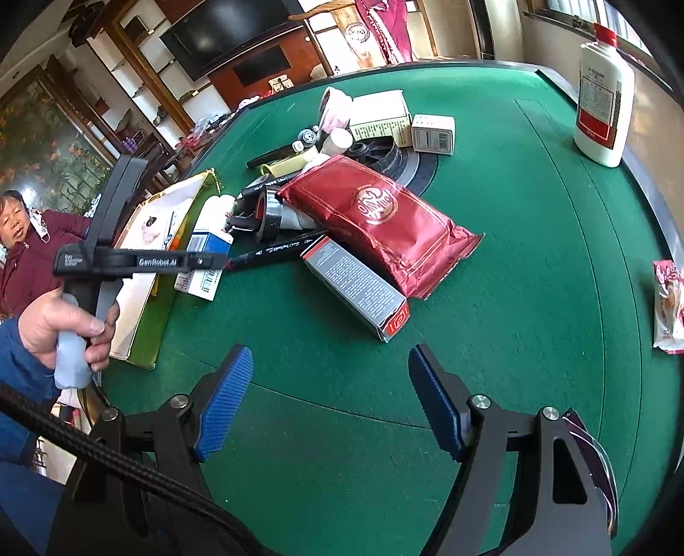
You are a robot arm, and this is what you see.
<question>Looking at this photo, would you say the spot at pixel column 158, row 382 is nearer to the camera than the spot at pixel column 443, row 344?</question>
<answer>No</answer>
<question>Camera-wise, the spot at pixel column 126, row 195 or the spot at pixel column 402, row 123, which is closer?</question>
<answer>The spot at pixel column 126, row 195</answer>
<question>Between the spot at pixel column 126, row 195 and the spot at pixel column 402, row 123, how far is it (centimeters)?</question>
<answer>Approximately 28.3 cm</answer>
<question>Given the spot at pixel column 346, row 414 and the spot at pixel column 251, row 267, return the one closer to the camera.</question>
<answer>The spot at pixel column 346, row 414</answer>
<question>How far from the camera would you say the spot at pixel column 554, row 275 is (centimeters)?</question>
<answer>Approximately 14.7 cm</answer>
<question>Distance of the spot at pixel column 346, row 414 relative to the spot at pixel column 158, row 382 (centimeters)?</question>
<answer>Approximately 22.7 cm</answer>
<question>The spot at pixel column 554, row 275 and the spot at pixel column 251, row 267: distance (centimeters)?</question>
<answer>Approximately 28.2 cm</answer>
